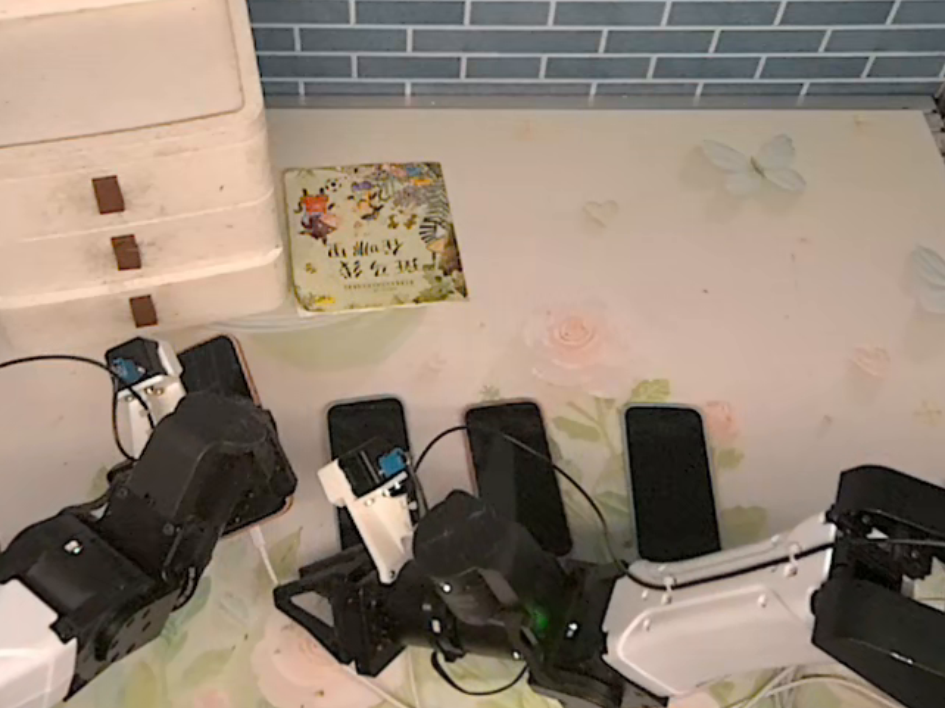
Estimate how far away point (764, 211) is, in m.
1.152
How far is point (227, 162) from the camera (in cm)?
88.7
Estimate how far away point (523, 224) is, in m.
1.130
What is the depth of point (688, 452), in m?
0.951
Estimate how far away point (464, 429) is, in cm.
96.8
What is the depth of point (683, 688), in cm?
62.1
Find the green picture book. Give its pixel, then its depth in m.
(374, 234), 1.114 m
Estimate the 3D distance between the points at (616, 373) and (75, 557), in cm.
56.9
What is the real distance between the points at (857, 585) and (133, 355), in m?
0.464
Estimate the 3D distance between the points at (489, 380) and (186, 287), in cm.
29.3
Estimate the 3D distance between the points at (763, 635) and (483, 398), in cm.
47.4
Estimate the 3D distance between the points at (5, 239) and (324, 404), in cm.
31.3
